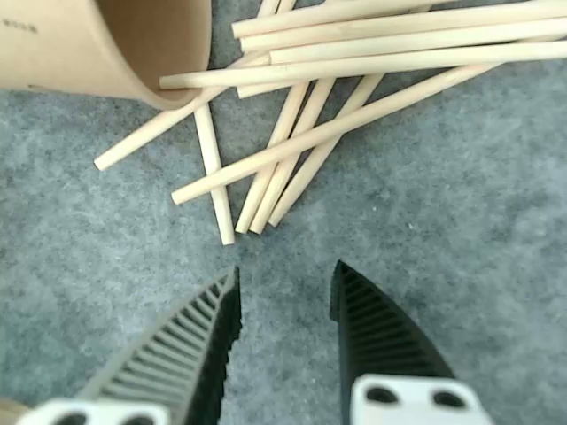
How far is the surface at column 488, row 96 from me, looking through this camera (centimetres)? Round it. Around 12 cm.
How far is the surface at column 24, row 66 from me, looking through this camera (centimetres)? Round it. Around 9 cm.
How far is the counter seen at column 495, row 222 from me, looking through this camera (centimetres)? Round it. Around 12 cm.
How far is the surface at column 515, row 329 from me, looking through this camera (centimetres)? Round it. Around 12 cm.
